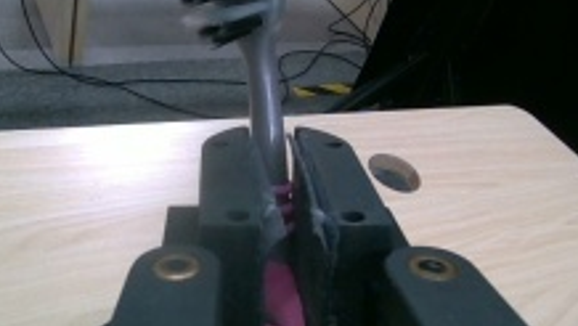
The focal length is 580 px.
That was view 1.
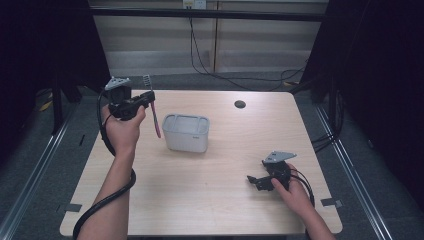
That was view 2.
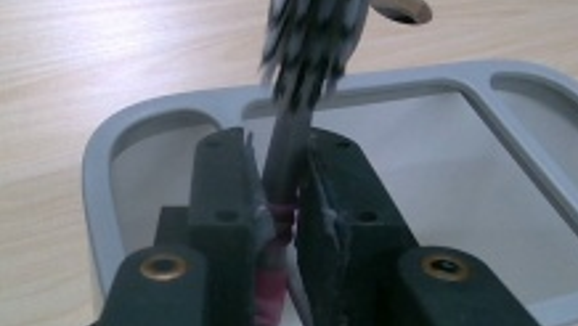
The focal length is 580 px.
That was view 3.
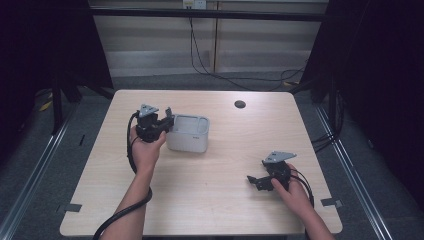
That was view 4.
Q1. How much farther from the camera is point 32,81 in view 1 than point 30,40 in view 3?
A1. 112.1 centimeters

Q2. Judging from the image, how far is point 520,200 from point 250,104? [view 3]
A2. 8.5 centimeters

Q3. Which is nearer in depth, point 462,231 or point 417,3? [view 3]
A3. point 462,231

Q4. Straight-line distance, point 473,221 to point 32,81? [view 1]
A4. 126.1 centimeters

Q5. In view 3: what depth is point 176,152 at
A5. 14.1 centimeters

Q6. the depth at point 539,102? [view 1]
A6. 136.8 centimeters

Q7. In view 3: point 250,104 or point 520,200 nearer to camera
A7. point 250,104

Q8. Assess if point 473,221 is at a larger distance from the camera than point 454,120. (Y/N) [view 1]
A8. N

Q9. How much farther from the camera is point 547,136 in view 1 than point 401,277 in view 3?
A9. 59.6 centimeters

